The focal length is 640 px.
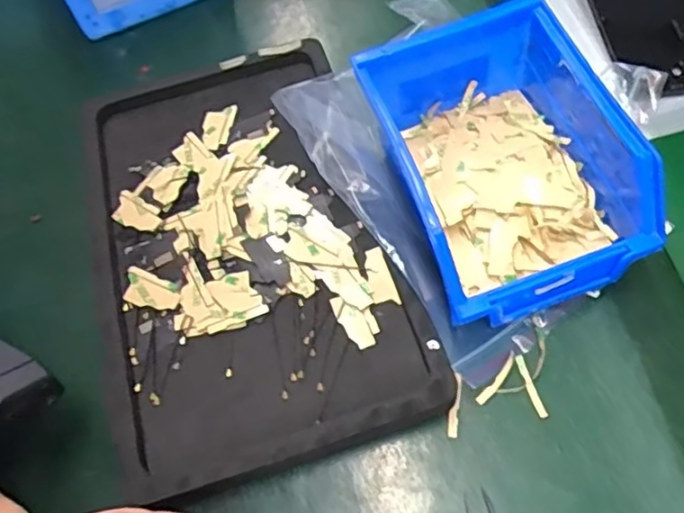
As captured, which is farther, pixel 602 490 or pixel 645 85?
pixel 645 85

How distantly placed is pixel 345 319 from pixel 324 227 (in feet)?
0.184

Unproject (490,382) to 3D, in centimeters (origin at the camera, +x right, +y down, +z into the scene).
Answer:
(7.0, 6.0, 30.2)

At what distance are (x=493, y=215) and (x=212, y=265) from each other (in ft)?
0.490

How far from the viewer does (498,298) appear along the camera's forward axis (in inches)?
11.51

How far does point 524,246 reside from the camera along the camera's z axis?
1.042 ft

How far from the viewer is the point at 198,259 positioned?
0.348 meters

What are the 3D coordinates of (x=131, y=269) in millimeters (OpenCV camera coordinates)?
(-113, 7, 351)

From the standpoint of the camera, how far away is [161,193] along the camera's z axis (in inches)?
14.73

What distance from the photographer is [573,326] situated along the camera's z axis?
31.5cm

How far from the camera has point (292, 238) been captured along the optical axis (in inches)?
13.58

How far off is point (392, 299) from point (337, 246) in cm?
4.2

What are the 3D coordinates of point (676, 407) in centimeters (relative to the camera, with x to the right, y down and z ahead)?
(15.5, 7.0, 29.4)

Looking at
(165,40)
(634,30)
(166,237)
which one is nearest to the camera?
(166,237)

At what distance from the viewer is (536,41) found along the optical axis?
346 mm

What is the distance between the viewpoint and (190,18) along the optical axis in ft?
1.615

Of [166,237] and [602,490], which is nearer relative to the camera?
[602,490]

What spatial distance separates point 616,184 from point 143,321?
9.93 inches

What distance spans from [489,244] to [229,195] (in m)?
0.146

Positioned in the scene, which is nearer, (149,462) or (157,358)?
(149,462)

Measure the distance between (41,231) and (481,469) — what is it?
0.931ft

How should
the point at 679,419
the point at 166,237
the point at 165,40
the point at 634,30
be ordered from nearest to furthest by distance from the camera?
the point at 679,419 → the point at 166,237 → the point at 634,30 → the point at 165,40

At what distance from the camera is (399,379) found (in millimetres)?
296
